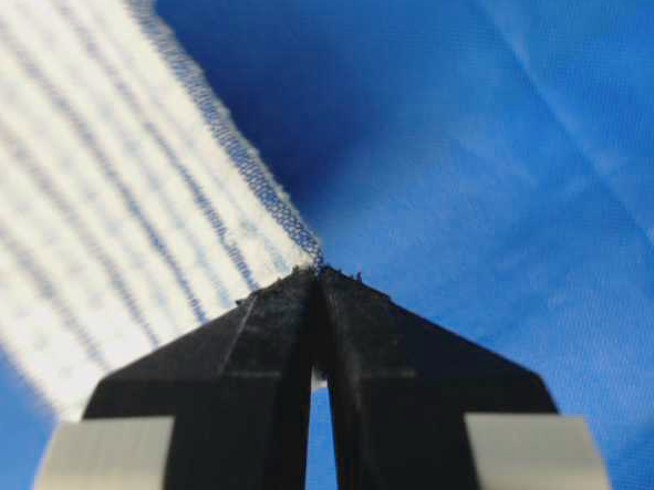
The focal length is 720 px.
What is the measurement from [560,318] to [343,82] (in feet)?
0.366

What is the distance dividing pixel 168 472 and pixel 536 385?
0.043 metres

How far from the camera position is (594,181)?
250 millimetres

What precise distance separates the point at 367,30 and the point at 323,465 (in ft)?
0.505

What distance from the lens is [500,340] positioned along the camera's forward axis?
0.254 m

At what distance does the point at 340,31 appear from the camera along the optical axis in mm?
244

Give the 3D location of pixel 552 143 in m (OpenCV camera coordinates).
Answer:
(0.077, -0.035, 0.249)

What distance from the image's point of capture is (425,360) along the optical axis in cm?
9.5

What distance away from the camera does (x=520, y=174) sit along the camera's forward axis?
0.249m

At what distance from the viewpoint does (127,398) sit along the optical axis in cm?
8.2

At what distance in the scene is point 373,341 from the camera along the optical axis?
4.08 inches

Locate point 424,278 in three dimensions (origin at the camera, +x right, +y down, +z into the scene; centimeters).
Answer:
(3.5, 1.2, 25.6)

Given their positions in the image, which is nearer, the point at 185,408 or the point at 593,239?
the point at 185,408

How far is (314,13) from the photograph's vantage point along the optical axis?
9.56 inches

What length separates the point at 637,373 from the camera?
25.6 cm

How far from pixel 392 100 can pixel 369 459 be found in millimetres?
182

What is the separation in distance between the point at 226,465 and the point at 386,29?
0.643 ft

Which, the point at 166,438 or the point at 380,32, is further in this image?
the point at 380,32

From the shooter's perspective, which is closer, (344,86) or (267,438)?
(267,438)

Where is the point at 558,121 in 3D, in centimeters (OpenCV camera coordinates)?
(7.9, -4.2, 24.8)

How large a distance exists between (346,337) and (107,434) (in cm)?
4.0
